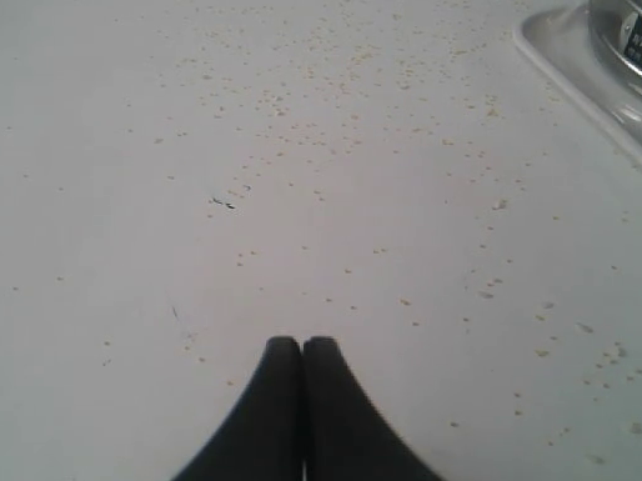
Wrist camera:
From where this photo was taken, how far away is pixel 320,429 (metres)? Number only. 0.085
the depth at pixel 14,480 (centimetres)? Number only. 22.3
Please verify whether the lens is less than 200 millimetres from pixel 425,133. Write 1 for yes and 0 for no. 0
